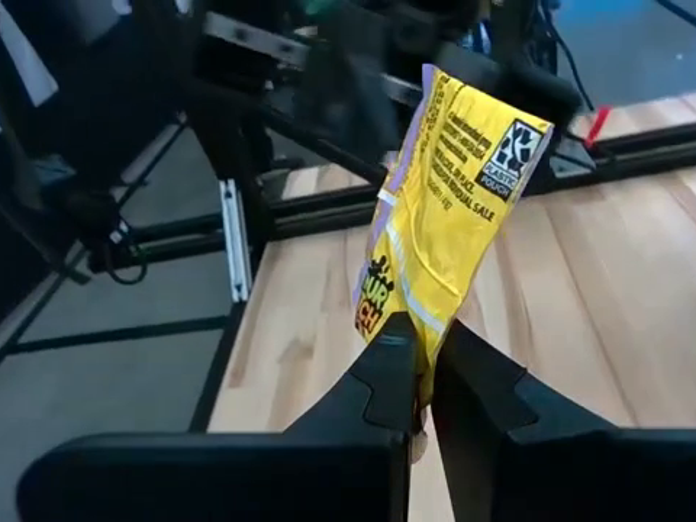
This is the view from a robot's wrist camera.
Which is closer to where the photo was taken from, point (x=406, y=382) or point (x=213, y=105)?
Point (x=406, y=382).
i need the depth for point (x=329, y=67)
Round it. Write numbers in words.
Eight inches.
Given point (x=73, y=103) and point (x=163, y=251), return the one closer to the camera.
Point (x=163, y=251).
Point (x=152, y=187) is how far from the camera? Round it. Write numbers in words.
One hundred eighteen inches.
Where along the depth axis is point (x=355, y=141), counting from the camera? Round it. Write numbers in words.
Seven inches.
